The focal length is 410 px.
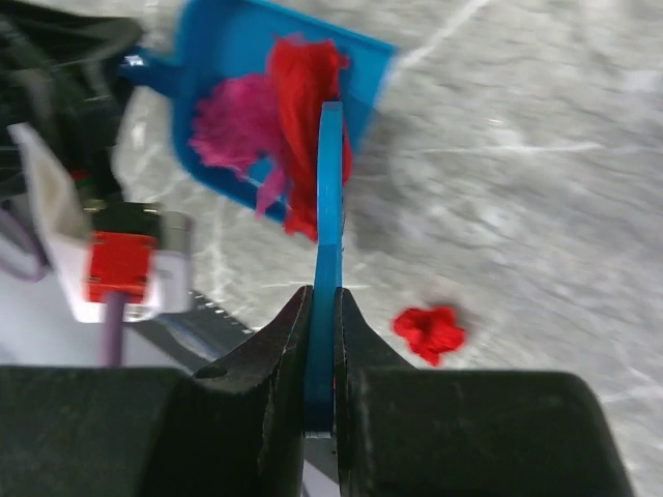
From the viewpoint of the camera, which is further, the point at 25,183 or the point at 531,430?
the point at 25,183

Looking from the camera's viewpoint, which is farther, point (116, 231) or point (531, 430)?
point (116, 231)

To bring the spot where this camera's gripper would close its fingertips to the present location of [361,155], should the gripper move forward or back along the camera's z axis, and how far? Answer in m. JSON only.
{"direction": "forward", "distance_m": 0.088}

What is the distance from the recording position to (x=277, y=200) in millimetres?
269

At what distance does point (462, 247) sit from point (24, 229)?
0.452m

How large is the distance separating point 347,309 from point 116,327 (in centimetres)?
8.4

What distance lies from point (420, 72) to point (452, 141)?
3.8cm

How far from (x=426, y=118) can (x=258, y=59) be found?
0.101 m

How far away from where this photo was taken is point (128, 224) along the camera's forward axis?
14.0cm

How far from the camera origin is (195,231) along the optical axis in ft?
1.080

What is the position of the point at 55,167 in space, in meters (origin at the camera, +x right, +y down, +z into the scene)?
(-0.109, -0.030, 0.155)

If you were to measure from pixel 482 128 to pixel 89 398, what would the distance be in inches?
8.10

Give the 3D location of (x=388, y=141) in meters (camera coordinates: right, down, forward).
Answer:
(0.028, -0.058, 0.226)

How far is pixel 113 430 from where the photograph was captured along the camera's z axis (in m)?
0.030

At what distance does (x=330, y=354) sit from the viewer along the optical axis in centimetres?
8.4

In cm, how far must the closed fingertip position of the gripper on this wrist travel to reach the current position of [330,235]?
2.3

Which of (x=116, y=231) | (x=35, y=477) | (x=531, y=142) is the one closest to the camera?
(x=35, y=477)

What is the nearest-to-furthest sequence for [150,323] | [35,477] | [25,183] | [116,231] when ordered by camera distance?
1. [35,477]
2. [116,231]
3. [25,183]
4. [150,323]

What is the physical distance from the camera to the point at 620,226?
197 millimetres

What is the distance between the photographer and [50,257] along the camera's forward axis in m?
0.447

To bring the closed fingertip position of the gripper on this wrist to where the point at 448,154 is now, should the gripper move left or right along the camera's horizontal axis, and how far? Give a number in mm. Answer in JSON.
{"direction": "right", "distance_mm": 63}

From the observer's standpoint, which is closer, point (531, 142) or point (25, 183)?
point (25, 183)

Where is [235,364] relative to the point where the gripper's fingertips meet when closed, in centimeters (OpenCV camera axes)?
(-1.4, 0.4, -7.3)

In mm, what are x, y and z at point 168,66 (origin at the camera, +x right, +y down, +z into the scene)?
(-97, -102, 229)

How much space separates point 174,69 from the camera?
0.753 feet

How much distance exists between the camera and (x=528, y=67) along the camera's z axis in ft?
0.596
